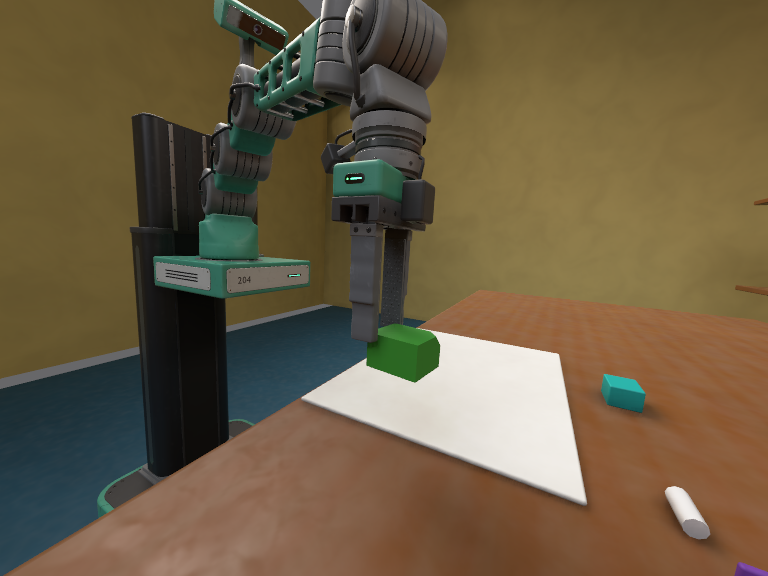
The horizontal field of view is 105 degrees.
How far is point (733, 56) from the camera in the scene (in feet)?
8.189

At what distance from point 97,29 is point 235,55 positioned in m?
1.206

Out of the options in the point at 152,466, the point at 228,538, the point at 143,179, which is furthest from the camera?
the point at 152,466

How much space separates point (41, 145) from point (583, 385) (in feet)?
10.619

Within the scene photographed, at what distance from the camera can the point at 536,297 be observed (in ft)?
4.684

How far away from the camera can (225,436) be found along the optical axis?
1.044m

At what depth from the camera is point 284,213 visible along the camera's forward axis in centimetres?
391.1

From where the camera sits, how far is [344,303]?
464.3 centimetres

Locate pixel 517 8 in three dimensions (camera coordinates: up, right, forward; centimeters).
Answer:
(300.7, 143.6, 317.7)

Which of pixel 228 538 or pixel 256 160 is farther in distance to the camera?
pixel 256 160

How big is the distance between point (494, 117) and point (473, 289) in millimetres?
2004

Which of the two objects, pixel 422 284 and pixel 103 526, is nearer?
pixel 103 526

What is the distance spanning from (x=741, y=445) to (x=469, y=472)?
34.3 cm

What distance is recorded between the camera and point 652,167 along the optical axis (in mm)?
2804

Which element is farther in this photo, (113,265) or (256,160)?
(113,265)

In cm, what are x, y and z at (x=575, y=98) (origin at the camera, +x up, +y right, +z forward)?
(194.0, 196.1, 302.3)

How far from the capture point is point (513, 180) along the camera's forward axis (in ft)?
11.035

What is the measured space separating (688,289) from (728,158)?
116.7cm

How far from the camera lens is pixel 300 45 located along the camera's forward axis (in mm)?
347

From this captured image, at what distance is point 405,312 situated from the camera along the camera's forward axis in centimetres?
416.6

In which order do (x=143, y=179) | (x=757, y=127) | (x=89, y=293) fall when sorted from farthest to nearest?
(x=757, y=127)
(x=89, y=293)
(x=143, y=179)

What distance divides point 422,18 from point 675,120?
150.84 inches

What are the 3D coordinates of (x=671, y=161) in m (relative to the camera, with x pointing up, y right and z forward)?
(1.173, 2.667, 2.739)
